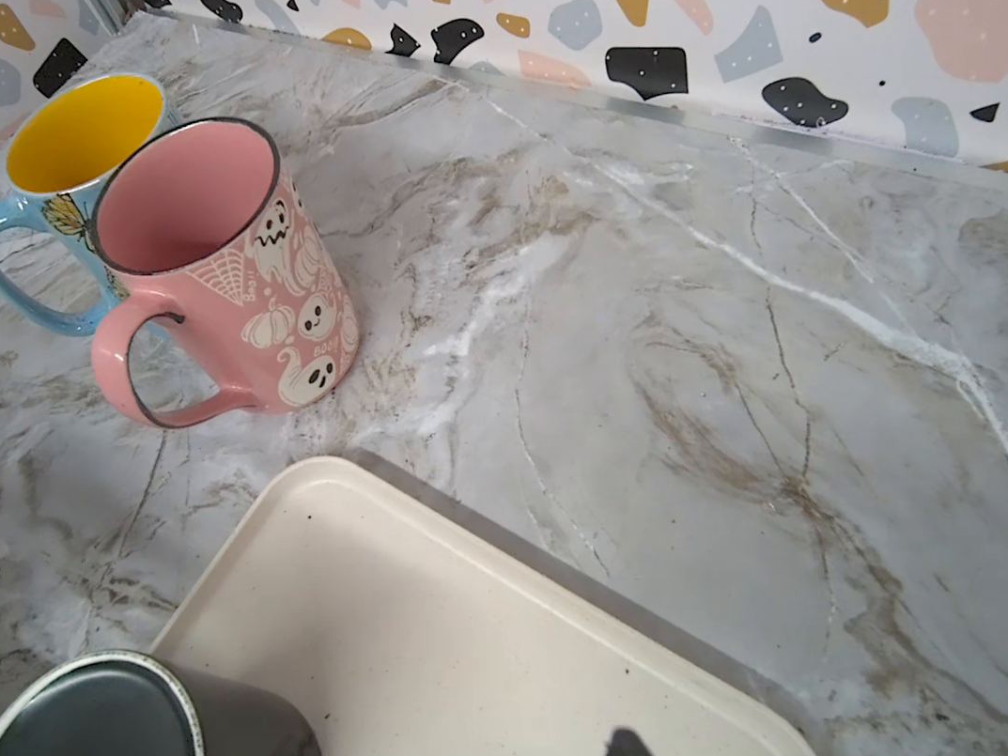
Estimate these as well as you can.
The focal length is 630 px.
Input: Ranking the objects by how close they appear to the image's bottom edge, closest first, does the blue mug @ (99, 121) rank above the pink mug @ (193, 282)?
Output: no
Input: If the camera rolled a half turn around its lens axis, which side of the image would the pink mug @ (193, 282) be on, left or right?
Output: right
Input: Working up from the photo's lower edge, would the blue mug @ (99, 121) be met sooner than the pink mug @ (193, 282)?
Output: no
